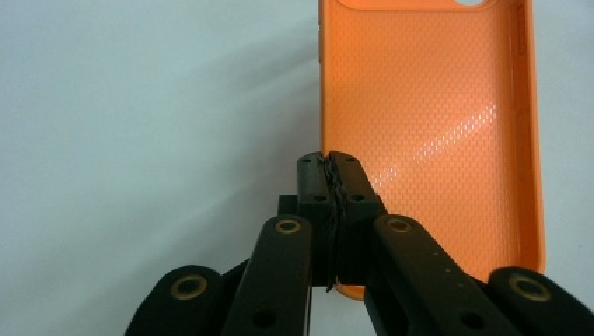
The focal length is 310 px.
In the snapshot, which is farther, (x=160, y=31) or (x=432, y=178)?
(x=160, y=31)

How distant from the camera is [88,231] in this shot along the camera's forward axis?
15.4 centimetres

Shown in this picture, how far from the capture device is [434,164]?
0.324 feet

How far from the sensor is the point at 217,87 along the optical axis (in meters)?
0.194

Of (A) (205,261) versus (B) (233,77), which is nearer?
(A) (205,261)

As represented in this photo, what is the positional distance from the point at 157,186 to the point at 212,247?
4.5 cm

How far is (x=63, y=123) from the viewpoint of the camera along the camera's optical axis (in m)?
0.175

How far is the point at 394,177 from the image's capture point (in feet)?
0.328

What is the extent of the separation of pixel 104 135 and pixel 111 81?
0.124 feet

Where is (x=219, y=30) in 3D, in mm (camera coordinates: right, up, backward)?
(-55, 97, -212)

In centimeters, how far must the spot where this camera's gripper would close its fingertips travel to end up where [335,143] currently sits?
2.1

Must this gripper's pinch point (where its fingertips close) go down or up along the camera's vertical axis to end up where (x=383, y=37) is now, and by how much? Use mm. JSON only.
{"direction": "up", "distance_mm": 52}

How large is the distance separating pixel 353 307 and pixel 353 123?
0.097 meters

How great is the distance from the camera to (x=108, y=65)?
7.62 inches

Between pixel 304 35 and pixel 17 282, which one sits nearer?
pixel 17 282

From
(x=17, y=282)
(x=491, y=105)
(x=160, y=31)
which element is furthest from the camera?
(x=160, y=31)

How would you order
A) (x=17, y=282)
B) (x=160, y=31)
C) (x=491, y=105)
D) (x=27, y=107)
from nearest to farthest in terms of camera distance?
1. (x=491, y=105)
2. (x=17, y=282)
3. (x=27, y=107)
4. (x=160, y=31)

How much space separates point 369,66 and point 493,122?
0.146ft

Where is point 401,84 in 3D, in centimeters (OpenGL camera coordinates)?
(3.5, 2.8, -10.1)

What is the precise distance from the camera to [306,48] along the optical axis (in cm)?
21.2

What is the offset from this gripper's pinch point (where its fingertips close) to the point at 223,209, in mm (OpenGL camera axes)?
(-49, -15, -50)

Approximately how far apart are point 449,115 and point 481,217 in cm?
3.4

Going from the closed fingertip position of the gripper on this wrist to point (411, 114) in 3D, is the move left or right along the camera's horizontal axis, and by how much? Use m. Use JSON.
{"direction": "right", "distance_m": 0.028}

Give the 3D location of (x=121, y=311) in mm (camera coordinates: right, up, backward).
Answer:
(-82, -67, -141)

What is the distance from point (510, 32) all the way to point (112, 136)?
19.4 cm

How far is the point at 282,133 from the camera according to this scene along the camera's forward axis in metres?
0.184

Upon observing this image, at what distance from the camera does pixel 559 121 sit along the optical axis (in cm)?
20.4
